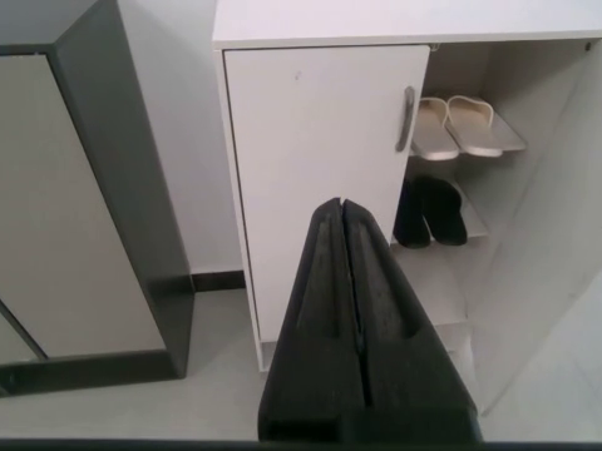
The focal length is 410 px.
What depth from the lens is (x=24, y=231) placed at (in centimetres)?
63.6

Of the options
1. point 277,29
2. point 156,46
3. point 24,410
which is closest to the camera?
point 277,29

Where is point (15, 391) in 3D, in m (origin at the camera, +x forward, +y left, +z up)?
(0.965, 0.668, -0.389)

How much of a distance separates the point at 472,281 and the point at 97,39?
2.843 feet

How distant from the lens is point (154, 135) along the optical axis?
861 mm

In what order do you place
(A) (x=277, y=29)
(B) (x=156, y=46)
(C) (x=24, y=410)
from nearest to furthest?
1. (A) (x=277, y=29)
2. (B) (x=156, y=46)
3. (C) (x=24, y=410)

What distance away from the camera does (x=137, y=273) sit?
0.718 metres

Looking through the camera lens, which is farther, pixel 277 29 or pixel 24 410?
pixel 24 410

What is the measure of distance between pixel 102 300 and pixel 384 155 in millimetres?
563

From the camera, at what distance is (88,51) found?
0.564 m

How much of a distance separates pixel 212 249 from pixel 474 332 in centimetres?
68.3

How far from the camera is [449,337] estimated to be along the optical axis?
976 mm

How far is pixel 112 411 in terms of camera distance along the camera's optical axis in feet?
3.134

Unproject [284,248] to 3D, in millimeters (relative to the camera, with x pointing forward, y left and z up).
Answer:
(710, 30, -40)

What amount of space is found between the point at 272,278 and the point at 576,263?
491mm

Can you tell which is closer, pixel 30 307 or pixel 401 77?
pixel 401 77

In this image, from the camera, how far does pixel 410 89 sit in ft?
1.729

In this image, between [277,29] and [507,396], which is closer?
[277,29]

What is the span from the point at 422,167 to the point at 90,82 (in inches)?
27.59

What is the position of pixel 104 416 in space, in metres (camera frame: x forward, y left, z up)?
(0.949, 0.454, -0.442)

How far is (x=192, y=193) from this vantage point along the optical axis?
96.8 cm

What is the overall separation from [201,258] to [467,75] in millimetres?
777

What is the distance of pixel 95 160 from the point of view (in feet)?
1.855
